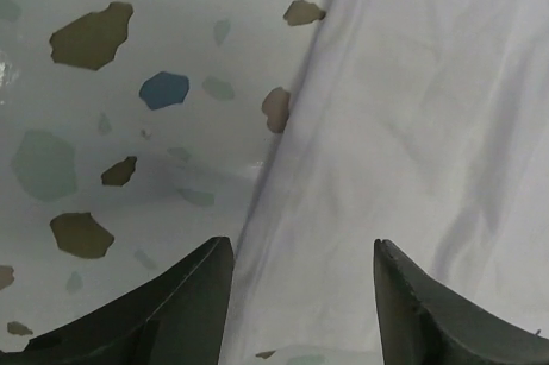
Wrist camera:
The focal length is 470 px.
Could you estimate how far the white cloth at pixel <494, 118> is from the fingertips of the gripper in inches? 4.8 inches.
